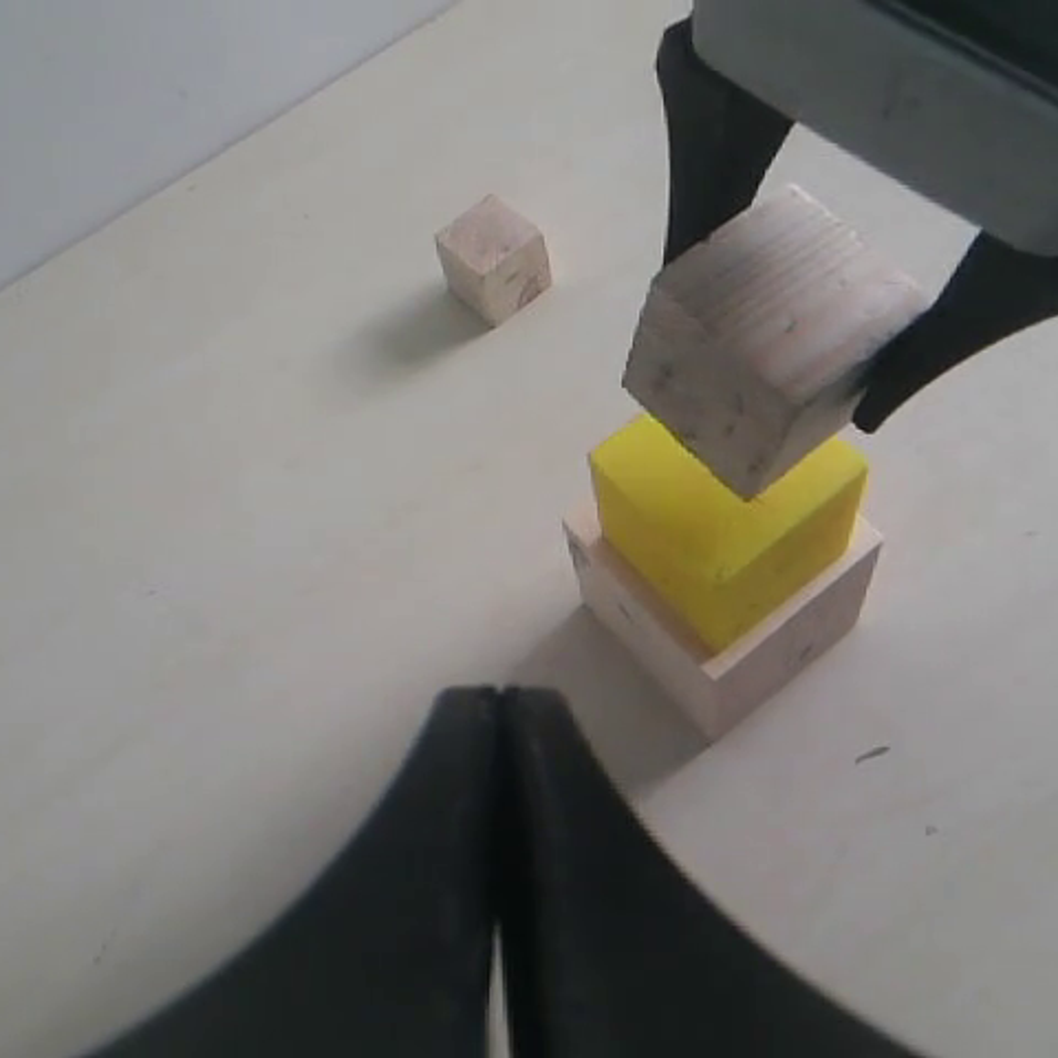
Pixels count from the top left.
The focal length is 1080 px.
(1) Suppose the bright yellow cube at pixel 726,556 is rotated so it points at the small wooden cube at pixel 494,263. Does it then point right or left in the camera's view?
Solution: Left
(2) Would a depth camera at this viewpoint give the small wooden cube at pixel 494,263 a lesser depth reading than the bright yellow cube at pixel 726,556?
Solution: No
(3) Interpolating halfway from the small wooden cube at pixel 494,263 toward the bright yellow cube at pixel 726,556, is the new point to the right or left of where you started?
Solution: Right
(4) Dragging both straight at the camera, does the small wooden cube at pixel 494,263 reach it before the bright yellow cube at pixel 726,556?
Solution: No
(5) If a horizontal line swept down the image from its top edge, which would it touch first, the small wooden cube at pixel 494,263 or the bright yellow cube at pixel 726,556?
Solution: The small wooden cube
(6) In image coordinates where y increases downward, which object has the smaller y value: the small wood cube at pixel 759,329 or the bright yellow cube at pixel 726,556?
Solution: The small wood cube
